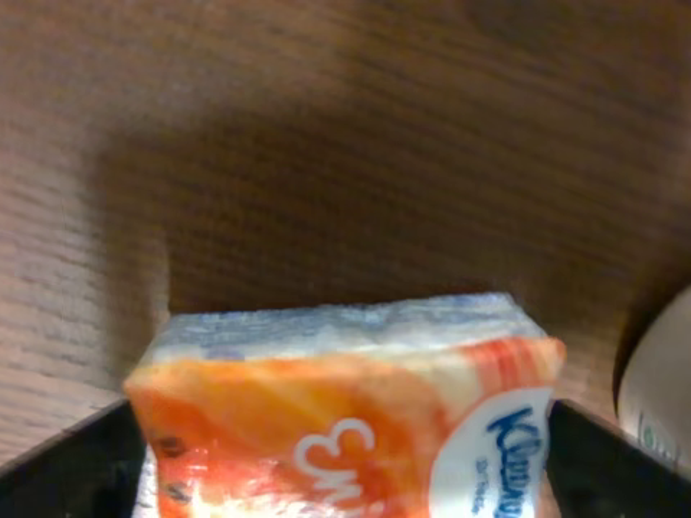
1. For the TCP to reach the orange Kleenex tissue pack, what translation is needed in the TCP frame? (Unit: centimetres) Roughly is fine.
0 centimeters left, 2 centimeters up and 2 centimeters back
